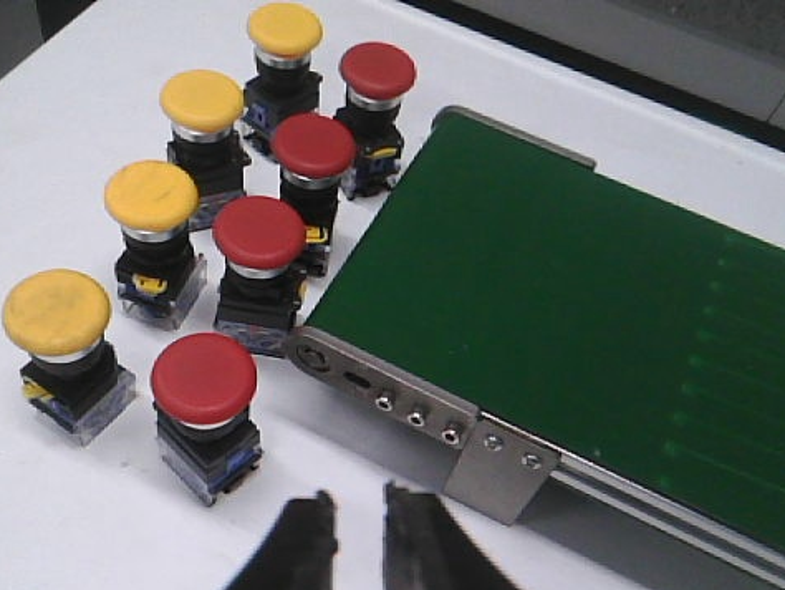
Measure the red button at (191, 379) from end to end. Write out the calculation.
Real size ~ 3.7 cm
Edge pixels: (151, 379), (255, 379)
Apparent size = 255 - 151 = 104 px
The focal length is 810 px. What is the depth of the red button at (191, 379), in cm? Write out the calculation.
Distance from the camera = focal length * real size / apparent size = 810 * 3.7 / 104 = 28.8 cm
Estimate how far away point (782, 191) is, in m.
0.501
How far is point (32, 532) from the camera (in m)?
0.334
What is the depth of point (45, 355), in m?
0.298
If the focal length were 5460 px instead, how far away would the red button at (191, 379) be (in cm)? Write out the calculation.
Distance from the camera = focal length * real size / apparent size = 5460 * 3.7 / 104 = 194.2 cm
